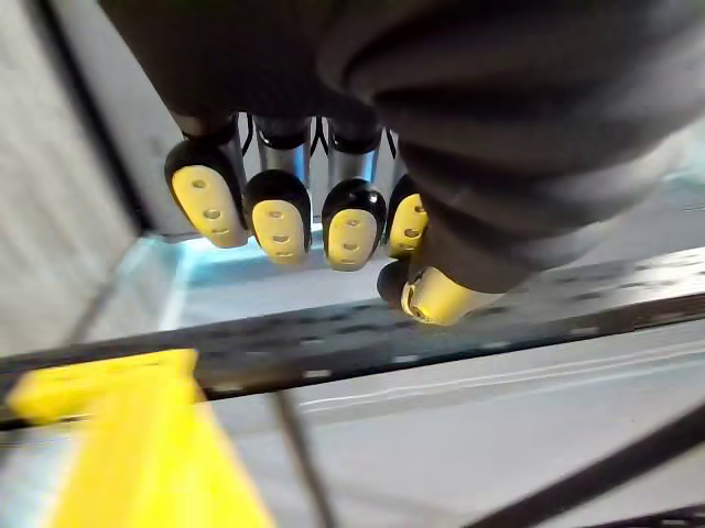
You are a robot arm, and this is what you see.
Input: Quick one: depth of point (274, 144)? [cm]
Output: 12.0
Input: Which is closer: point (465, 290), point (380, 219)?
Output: point (465, 290)
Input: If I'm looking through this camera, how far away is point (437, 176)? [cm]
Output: 6.3
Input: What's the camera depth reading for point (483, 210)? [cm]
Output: 6.3
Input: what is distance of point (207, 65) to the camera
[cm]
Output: 6.7
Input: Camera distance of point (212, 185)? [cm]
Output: 10.2
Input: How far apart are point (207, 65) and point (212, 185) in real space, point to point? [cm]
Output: 4.1
